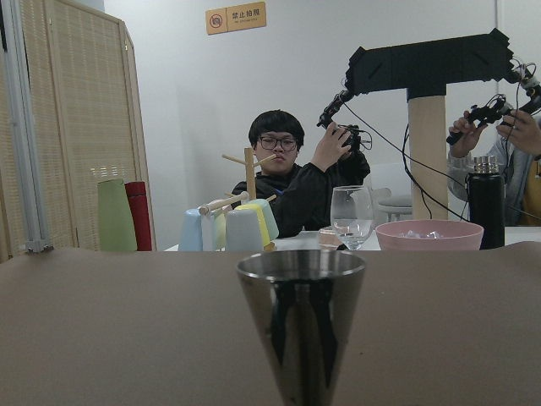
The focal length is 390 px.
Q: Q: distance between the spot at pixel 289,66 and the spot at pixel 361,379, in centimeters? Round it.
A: 239 cm
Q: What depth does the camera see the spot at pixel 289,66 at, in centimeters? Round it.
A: 244 cm
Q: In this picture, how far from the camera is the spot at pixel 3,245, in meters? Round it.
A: 1.16 m
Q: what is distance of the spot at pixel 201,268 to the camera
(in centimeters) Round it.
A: 58 cm
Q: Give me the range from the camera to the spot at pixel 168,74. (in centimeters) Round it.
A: 261 cm
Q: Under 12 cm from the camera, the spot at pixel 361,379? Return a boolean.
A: false
